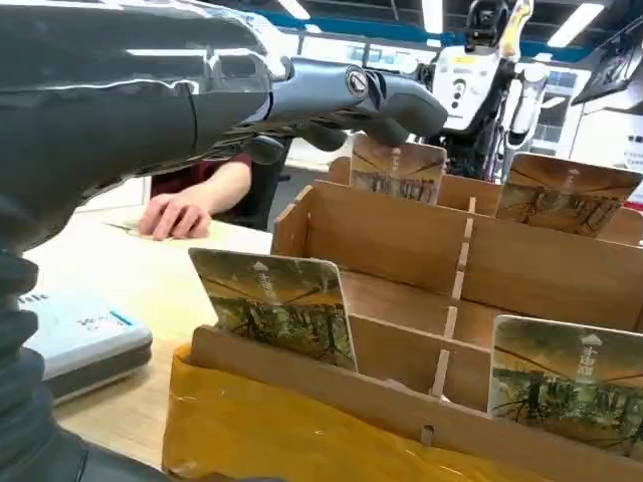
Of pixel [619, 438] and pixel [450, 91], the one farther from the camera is pixel [450, 91].
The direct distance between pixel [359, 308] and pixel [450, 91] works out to 1958 millimetres.
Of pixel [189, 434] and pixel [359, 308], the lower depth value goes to pixel [189, 434].
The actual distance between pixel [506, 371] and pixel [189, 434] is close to 113 millimetres.
